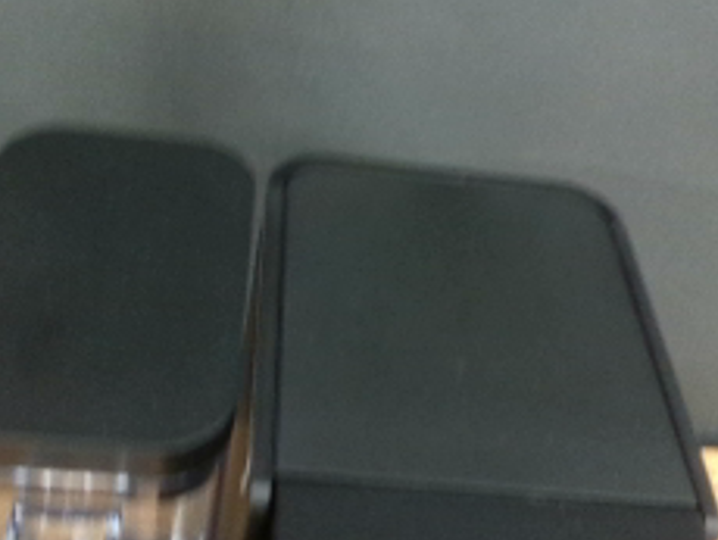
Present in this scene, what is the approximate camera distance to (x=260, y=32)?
429mm

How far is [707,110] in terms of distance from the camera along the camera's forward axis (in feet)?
1.637

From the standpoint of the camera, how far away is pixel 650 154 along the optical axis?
20.23 inches

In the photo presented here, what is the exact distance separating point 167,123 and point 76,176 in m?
0.179

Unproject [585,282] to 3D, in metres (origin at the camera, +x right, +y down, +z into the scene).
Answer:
(0.070, 0.004, 0.296)

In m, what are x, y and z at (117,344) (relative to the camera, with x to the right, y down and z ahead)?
(-0.062, 0.019, 0.247)

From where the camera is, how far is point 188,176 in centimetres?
29.6

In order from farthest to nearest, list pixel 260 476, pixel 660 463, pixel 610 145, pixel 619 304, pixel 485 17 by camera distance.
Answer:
pixel 610 145 > pixel 485 17 > pixel 619 304 > pixel 660 463 > pixel 260 476

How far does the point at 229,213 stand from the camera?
0.288m

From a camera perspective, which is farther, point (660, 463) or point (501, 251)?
point (501, 251)

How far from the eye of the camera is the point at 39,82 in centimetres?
43.9

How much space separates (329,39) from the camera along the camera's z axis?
1.418 feet

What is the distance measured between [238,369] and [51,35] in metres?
0.242

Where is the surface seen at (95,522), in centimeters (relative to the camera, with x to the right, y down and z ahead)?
(-6.6, 6.3, 24.3)

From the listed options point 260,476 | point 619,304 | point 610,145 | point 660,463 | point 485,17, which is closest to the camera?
point 260,476

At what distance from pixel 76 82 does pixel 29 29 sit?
31mm

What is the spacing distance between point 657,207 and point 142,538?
0.374 m

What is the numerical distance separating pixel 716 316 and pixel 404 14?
0.300 meters

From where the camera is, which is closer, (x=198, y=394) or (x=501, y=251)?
(x=198, y=394)

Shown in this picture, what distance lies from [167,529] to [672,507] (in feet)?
0.436

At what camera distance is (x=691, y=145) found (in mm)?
512

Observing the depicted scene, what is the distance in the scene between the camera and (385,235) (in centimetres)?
29.4

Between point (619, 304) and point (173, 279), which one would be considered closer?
point (173, 279)
